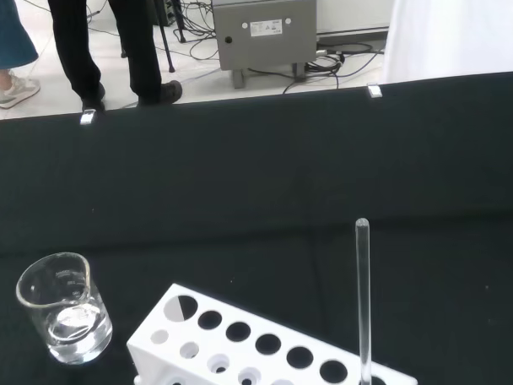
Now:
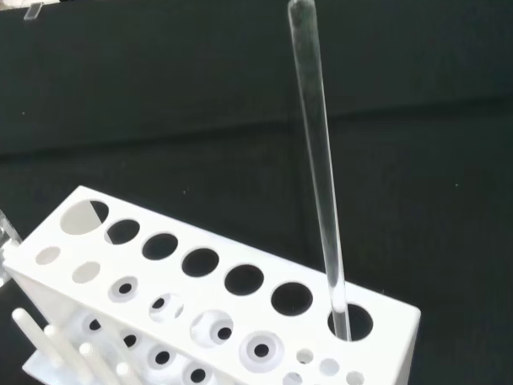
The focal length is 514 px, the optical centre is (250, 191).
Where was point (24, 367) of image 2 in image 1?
out of view
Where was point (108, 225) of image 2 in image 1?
[198, 315]
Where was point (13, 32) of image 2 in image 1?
[73, 133]
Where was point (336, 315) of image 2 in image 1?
[363, 383]
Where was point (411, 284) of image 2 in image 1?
[406, 358]
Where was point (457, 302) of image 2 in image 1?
[440, 372]
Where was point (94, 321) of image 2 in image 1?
[176, 384]
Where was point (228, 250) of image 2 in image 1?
[287, 335]
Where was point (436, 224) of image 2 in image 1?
[423, 312]
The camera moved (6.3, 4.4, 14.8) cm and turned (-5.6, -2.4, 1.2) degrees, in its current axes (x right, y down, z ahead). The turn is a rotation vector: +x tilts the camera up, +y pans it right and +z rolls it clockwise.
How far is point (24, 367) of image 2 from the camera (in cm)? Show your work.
Match in image 1: out of view, so can't triangulate
Estimated depth ≈ 35.3 cm
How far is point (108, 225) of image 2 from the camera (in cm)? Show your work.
Match in image 1: (198, 315)
Lens distortion: small
Corrected for the turn = (198, 315) rotated by (5.6, 2.4, -1.2) degrees = (222, 263)
Parallax in x = 222 − 108 = 114 px
Pixels from centre = 222 − 250 = -28 px
Depth = (focal length × move right − pixels from centre × move ahead) ÷ parallax = (514 × 6.3 − (-28) × 14.8) ÷ 114 = (3238.2 − (-414.4)) ÷ 114 = 3652.6 ÷ 114 = 32.0 cm
